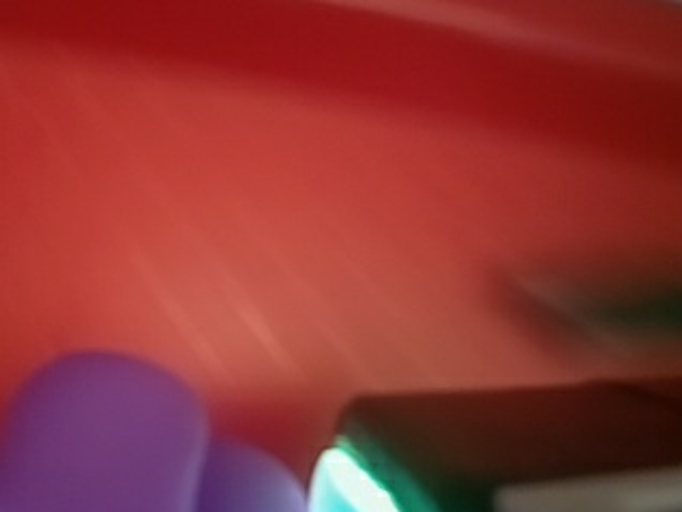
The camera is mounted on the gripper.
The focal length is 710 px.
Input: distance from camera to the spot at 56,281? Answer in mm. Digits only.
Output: 96
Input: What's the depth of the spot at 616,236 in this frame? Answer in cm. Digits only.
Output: 12.3
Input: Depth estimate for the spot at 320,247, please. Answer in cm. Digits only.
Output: 10.8
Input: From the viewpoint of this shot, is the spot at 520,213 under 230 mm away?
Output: yes
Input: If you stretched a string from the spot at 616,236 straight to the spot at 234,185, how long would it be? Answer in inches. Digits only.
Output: 2.4
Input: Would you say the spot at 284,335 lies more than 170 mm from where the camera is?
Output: no
